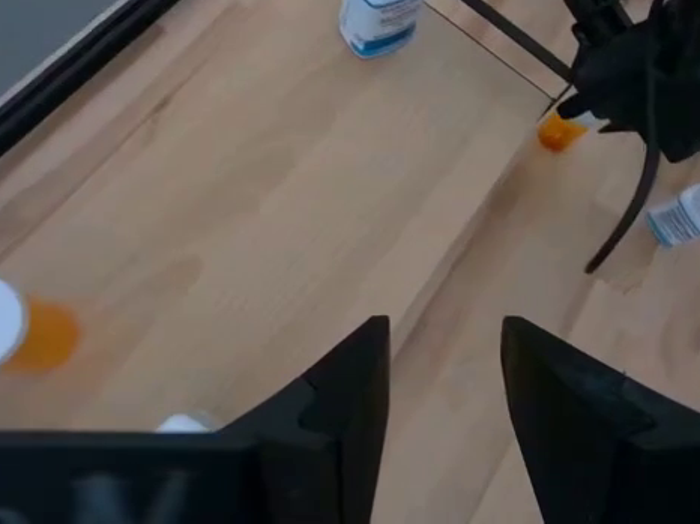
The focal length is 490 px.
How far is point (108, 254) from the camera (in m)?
0.285
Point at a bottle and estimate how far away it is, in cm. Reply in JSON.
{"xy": [382, 6], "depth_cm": 30.8}
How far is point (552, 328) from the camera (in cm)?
49.7
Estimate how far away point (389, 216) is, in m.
0.329
